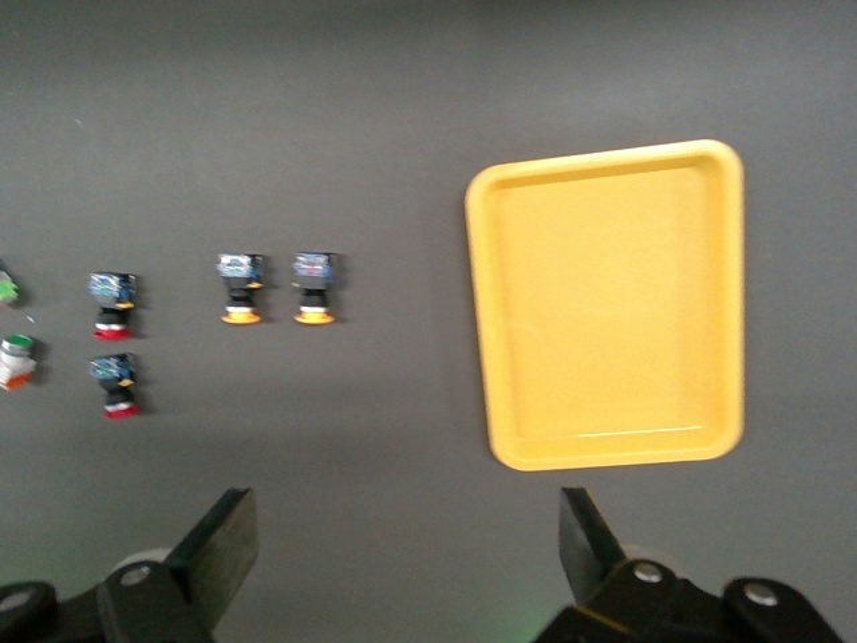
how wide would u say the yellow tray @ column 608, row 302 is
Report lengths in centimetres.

26.8 cm

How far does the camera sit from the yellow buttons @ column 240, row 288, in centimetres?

57.8 cm

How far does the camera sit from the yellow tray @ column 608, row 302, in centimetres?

55.6 cm

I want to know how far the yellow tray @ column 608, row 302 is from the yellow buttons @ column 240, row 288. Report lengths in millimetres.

405 mm

